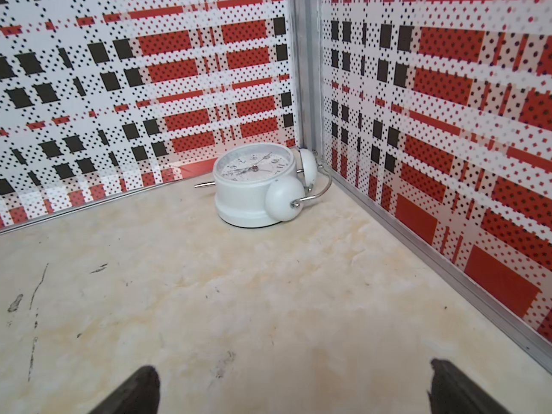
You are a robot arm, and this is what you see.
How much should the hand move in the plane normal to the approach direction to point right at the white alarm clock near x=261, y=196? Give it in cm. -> Left 3.5 centimetres / down 3.0 centimetres.
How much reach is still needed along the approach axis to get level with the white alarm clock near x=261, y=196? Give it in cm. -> 24.5 centimetres.
